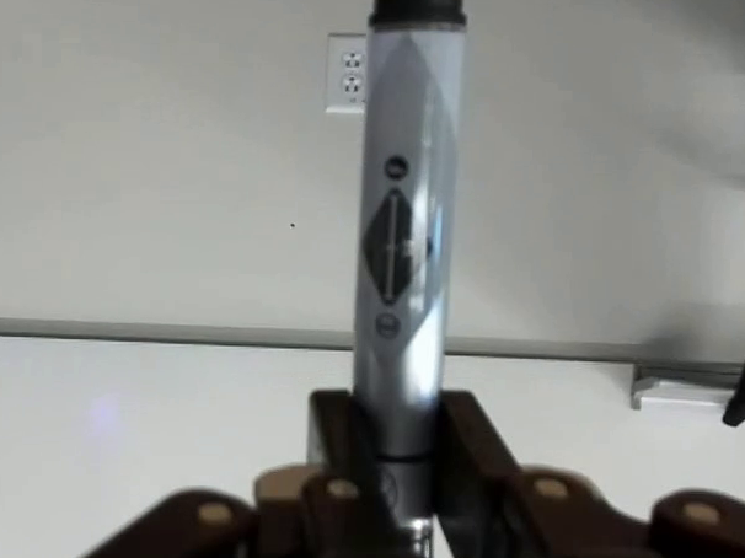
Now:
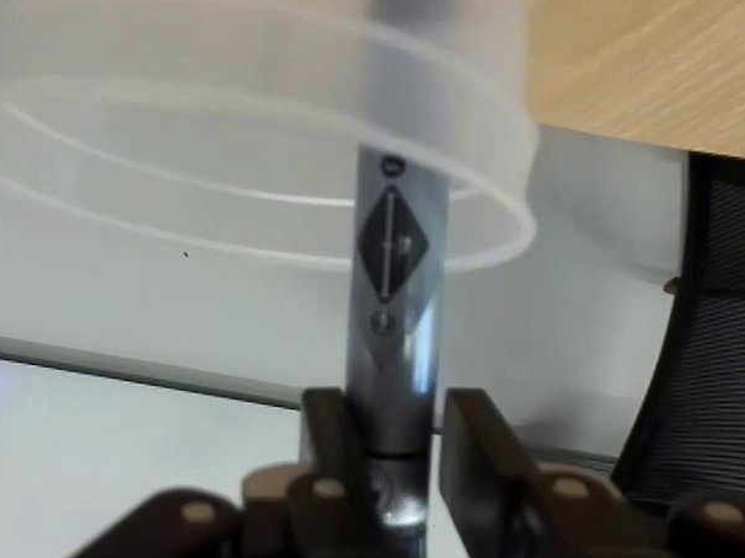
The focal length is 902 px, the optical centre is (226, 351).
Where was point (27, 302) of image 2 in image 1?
[151, 283]
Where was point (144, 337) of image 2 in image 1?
[262, 303]
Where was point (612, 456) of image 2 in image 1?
[739, 362]
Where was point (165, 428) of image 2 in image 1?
[292, 385]
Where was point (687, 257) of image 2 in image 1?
out of view
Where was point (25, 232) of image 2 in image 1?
[143, 219]
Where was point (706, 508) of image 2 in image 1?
on the gripper
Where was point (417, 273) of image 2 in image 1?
moved
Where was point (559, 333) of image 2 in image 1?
[665, 252]
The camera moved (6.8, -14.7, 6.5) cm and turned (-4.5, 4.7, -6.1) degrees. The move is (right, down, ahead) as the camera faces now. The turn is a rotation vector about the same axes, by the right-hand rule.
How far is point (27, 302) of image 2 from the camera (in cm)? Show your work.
Same point in image 1: (151, 283)
Lens distortion: small
Without the rotation = (151, 283) rotated by (4.5, -4.7, 6.1) degrees = (87, 198)
Disparity in y = 198 − 302 = -104 px
Pixels from centre = 198 − 351 = -153 px
Depth = (focal length × move down − pixels from centre × move ahead) ÷ disparity = (902 × (-14.7) − (-153) × 6.5) ÷ (-104) = (-13259.4 − (-994.5)) ÷ (-104) = -12264.9 ÷ (-104) = 117.9 cm
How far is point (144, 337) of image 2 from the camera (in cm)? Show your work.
Same point in image 1: (262, 303)
Lens distortion: small
Without the rotation = (262, 303) rotated by (4.5, -4.7, 6.1) degrees = (197, 232)
Disparity in y = 232 − 337 = -105 px
Pixels from centre = 232 − 351 = -119 px
Depth = (focal length × move down − pixels from centre × move ahead) ÷ disparity = (902 × (-14.7) − (-119) × 6.5) ÷ (-105) = (-13259.4 − (-773.5)) ÷ (-105) = -12485.9 ÷ (-105) = 118.9 cm
